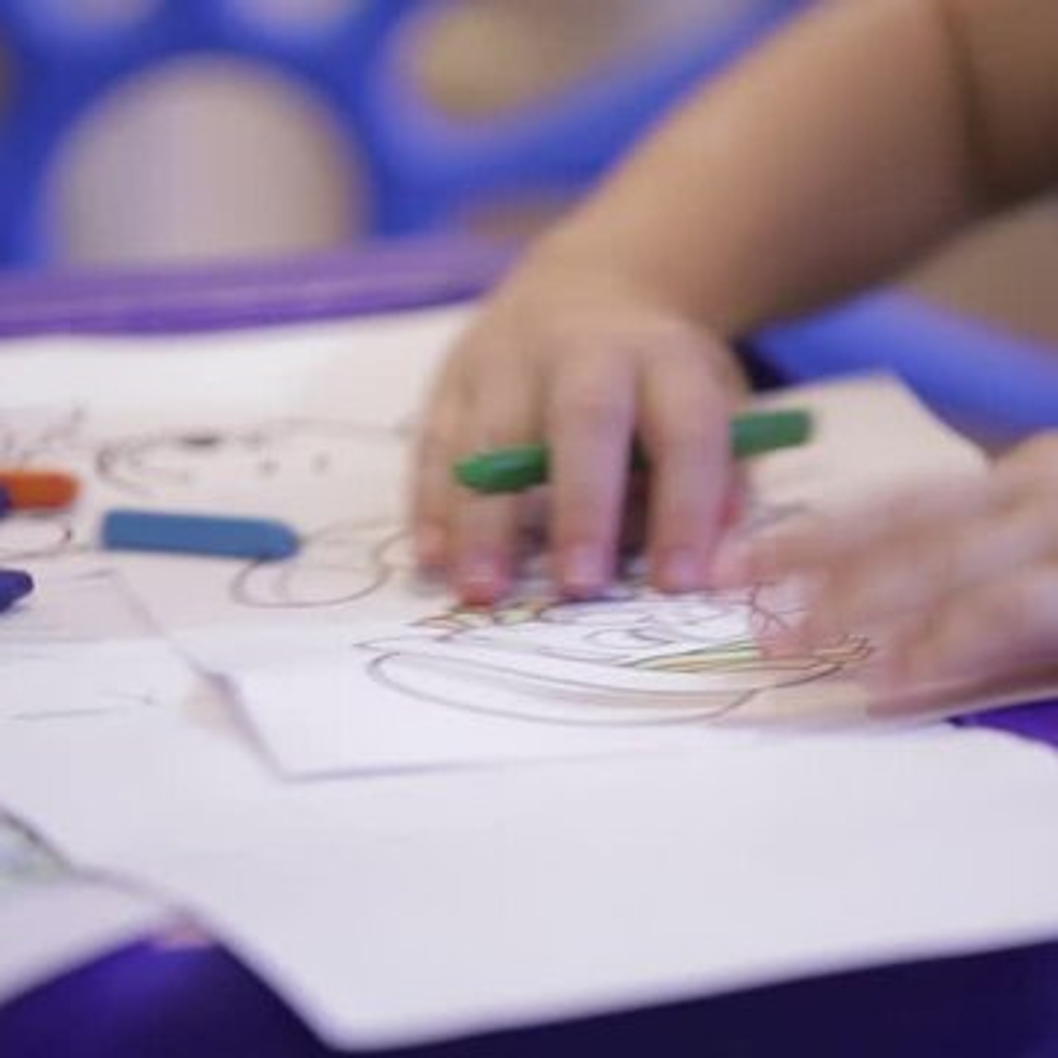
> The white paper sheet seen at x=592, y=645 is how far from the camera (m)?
0.677
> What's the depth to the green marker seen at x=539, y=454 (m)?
0.765
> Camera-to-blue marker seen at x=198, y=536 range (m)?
0.764
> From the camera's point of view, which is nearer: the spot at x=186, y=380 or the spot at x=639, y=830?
spot at x=639, y=830
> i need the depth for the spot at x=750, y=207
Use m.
0.901
